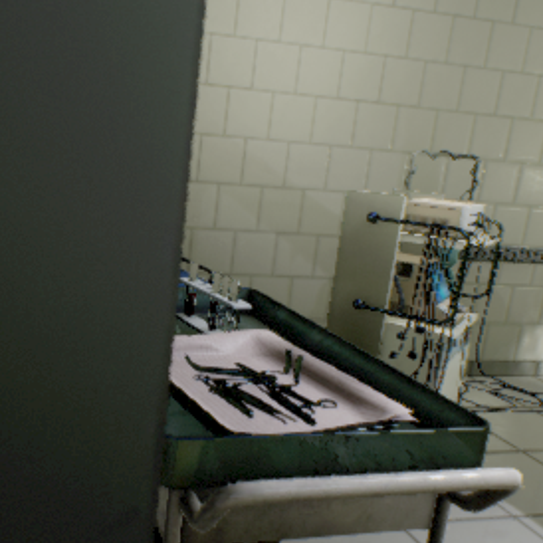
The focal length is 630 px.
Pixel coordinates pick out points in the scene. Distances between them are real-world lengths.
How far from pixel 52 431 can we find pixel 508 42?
13.1 feet

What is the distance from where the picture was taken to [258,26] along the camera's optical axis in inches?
133

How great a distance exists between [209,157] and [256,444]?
270 centimetres

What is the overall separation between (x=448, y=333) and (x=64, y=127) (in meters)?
2.16

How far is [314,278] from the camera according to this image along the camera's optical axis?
3810 millimetres

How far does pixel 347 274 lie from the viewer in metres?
2.58

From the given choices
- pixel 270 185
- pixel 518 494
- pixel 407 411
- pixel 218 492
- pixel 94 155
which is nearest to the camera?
pixel 94 155

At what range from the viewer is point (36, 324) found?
557mm

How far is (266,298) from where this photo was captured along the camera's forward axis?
1.74 metres

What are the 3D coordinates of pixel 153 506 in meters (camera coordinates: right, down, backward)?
(-0.13, 0.25, -0.64)

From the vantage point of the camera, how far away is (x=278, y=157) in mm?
3565

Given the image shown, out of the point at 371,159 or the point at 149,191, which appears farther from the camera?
the point at 371,159

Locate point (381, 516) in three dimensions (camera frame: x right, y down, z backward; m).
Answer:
(0.16, 0.38, -1.03)

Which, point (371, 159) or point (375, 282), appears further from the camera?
point (371, 159)

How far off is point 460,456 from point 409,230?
1.63m

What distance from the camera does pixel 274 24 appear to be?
3401 mm

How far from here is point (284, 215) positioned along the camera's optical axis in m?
3.65

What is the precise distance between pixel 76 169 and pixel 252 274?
311 cm

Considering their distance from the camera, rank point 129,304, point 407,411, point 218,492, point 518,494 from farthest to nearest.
point 518,494 > point 407,411 > point 218,492 > point 129,304

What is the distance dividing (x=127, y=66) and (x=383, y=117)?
11.1 feet

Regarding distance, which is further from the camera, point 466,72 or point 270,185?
point 466,72

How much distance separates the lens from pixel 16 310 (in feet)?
1.79

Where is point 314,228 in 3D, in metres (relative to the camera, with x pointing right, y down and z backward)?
(0.20, -0.24, -3.74)
